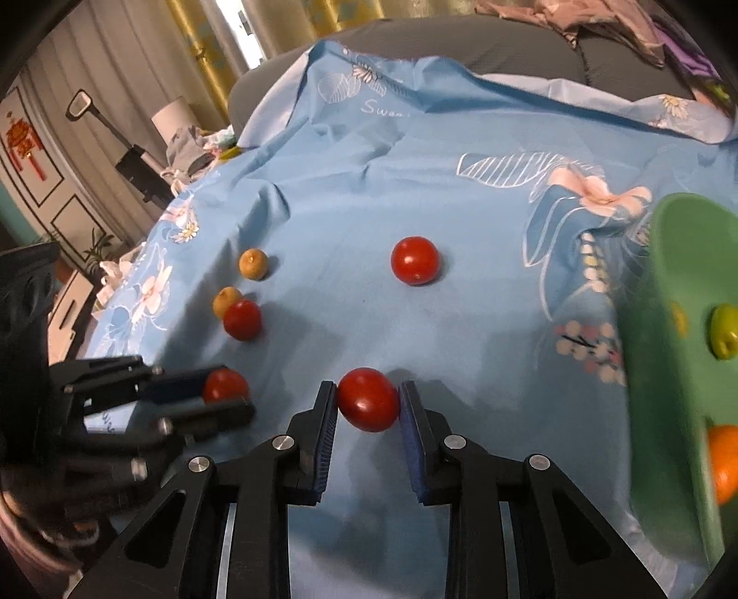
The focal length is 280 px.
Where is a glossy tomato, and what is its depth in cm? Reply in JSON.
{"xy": [367, 396], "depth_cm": 10.8}
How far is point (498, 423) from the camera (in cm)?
11.6
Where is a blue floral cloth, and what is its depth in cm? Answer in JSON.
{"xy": [536, 194], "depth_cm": 17.8}
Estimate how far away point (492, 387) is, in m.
0.13
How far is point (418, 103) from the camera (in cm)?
37.6
